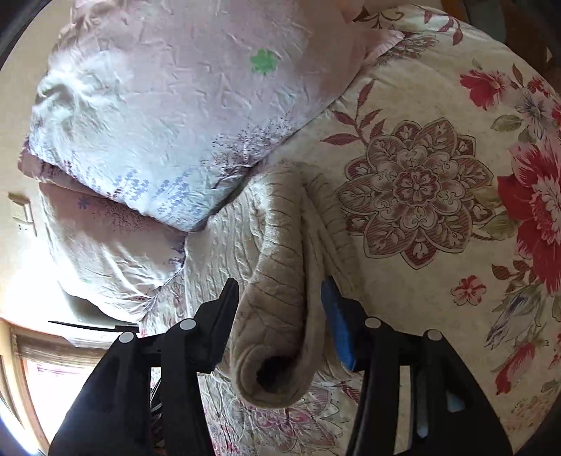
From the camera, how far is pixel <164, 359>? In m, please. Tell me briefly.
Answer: In camera coordinates, pixel <164, 359> has a depth of 0.055 meters.
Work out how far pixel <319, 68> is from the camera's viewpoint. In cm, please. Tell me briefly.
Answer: Measured from the camera, pixel <319, 68> is 17.0 centimeters away.
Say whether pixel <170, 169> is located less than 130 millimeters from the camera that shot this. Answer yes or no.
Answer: no
